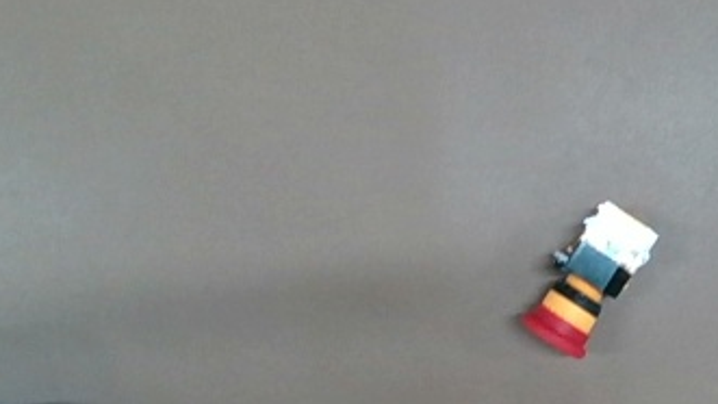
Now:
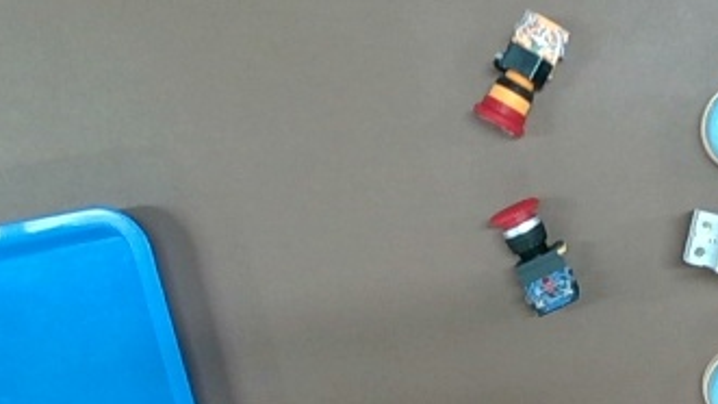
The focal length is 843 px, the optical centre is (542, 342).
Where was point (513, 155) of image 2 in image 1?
[565, 375]
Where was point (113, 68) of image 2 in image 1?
[32, 222]
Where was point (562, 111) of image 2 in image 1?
[633, 324]
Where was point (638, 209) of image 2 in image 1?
out of view
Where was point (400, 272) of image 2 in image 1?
out of view
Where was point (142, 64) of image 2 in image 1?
[72, 220]
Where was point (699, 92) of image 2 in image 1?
out of view
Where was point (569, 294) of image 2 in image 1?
out of view
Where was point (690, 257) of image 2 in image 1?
out of view
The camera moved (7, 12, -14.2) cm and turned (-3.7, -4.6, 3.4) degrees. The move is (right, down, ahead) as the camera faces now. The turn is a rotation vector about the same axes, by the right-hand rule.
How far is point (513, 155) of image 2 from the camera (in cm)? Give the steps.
Same point in image 1: (565, 375)
Lens distortion: small
Corrected for the turn = (565, 375) rotated by (3.7, 4.6, -3.4) degrees = (633, 317)
Shift in y = 317 - 155 = 162 px
Pixels from centre = 317 - 342 = -25 px
Depth = (focal length * move down - pixels from centre * move ahead) / shift = (843 * 12 - (-25) * (-14.2)) / 162 = (10116 - 355) / 162 = 9761 / 162 = 60.3 cm
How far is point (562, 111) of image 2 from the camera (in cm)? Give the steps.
Same point in image 1: (633, 324)
Lens distortion: small
Corrected for the turn = (633, 324) rotated by (3.7, 4.6, -3.4) degrees = (700, 261)
Shift in y = 261 - 111 = 150 px
Pixels from centre = 261 - 342 = -81 px
Depth = (focal length * move down - pixels from centre * move ahead) / shift = (843 * 12 - (-81) * (-14.2)) / 150 = (10116 - 1150.2) / 150 = 8965.8 / 150 = 59.8 cm
